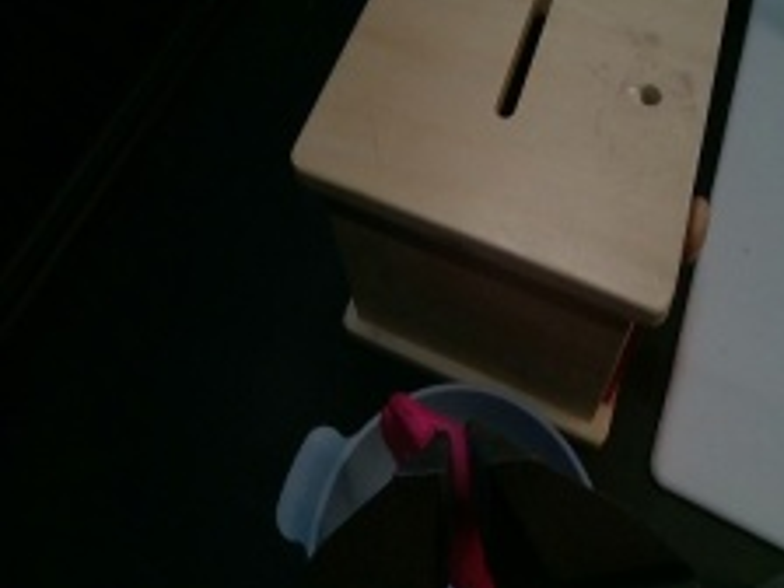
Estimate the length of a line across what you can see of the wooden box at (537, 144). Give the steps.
Actual size ≈ 16.4 cm
Edges: (344, 56), (687, 213)
Apparent size = sqrt((687 - 344)^2 + (213 - 56)^2) = 377 px
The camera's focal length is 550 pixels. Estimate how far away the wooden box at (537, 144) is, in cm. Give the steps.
Distance = focal length * actual size / apparent size = 550 * 16.4 / 377 = 23.9 cm
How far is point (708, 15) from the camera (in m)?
0.257
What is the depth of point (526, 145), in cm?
23.5
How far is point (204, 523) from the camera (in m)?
0.302
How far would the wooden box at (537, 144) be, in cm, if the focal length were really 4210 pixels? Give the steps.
Distance = focal length * actual size / apparent size = 4210 * 16.4 / 377 = 183.1 cm
